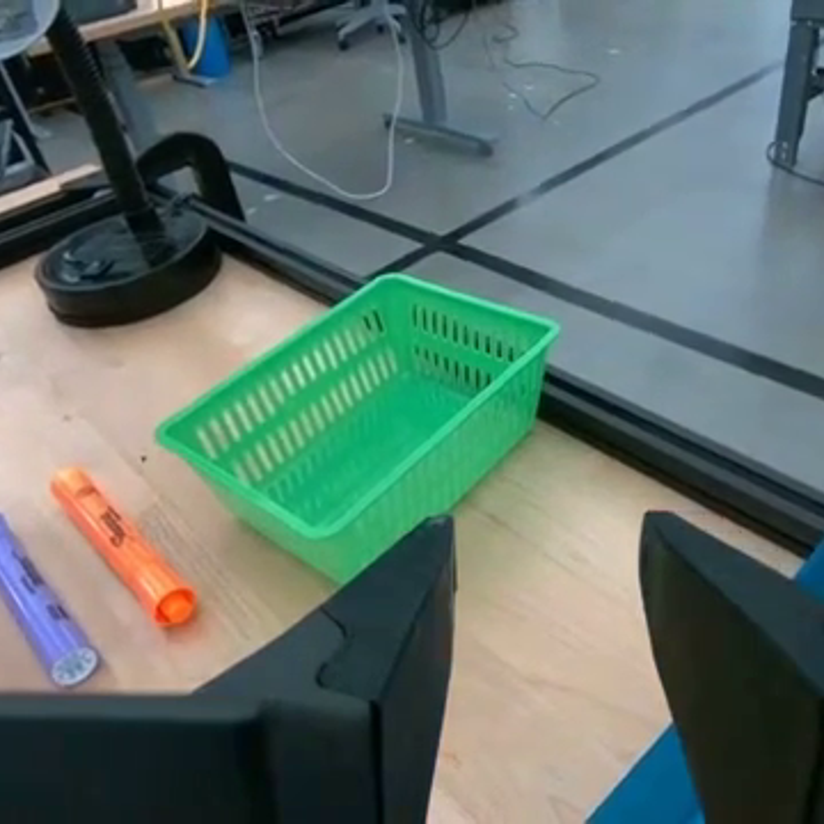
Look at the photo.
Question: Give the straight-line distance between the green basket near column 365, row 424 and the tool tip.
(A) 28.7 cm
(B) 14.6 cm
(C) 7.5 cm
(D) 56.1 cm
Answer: A

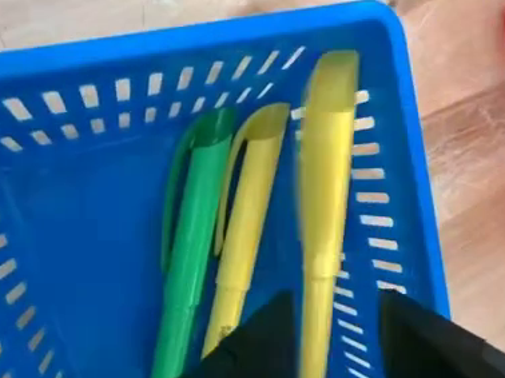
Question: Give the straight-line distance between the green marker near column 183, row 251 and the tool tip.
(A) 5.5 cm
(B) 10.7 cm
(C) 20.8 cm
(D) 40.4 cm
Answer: A

